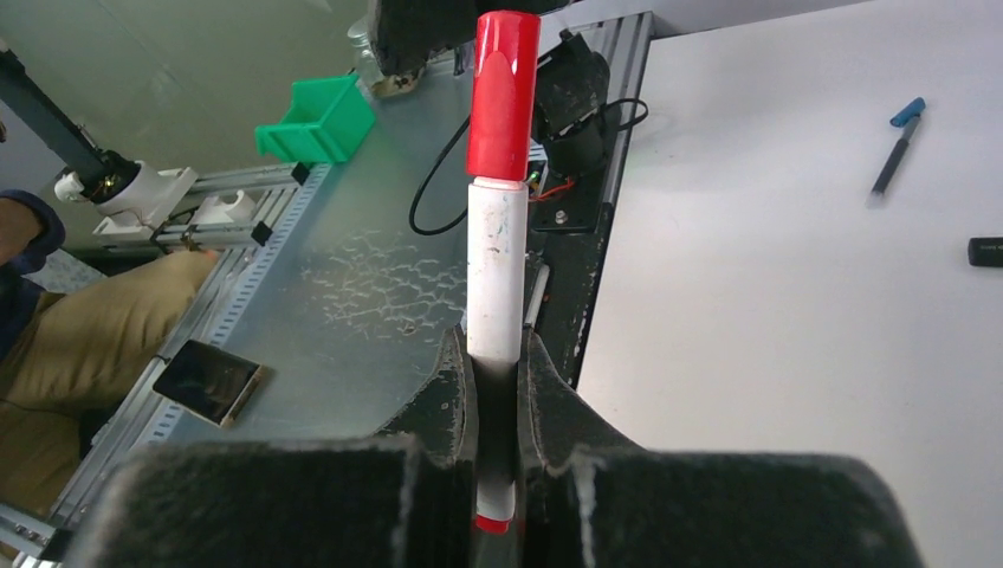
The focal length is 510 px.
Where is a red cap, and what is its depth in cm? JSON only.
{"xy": [506, 28], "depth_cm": 9.0}
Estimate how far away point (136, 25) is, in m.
1.21
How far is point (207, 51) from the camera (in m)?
1.24
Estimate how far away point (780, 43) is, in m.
0.59
